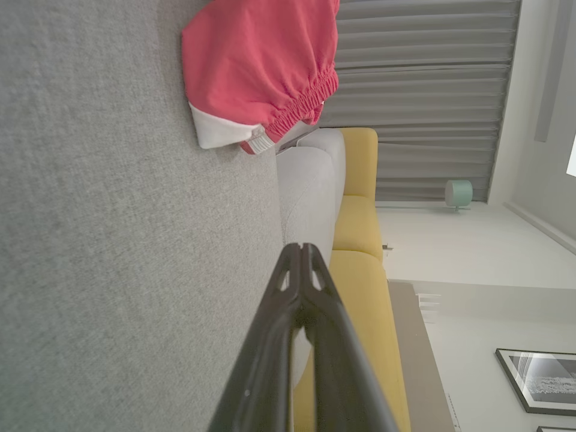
* **camera range to the spot at pixel (92, 146) (m):** 0.12
* **the spot at pixel (382, 156) camera range (m):** 3.67
* **the spot at pixel (522, 35) to the garment at (256, 66) dist (m):** 4.06
